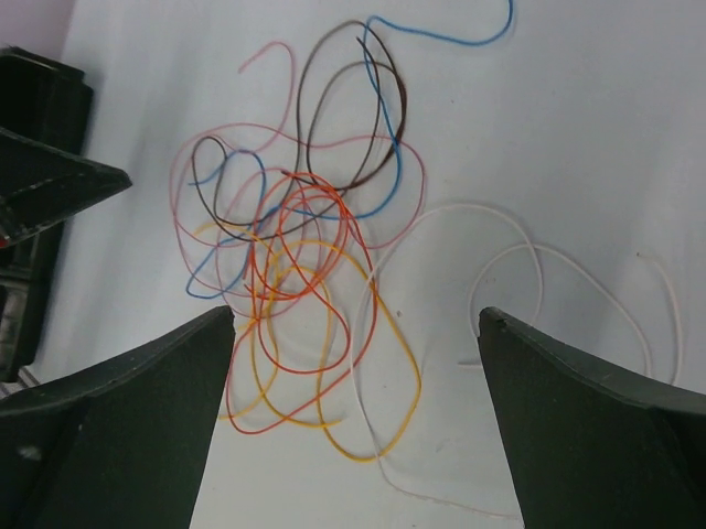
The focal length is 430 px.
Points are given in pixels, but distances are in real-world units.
The distance from the spot at x=530, y=477 to the spot at x=24, y=511 is 0.101 metres.
The spot at x=76, y=442 sits 0.067 metres from the camera.
The z-distance from the camera to the spot at x=608, y=376 is 0.086 metres.
Comparing the spot at x=675, y=39 with the spot at x=530, y=477, the nearer to the camera is the spot at x=530, y=477.
From the lens, the spot at x=174, y=505 is about 0.102 metres away.
The spot at x=608, y=376 lies at a distance from the spot at x=76, y=442 of about 0.097 metres.
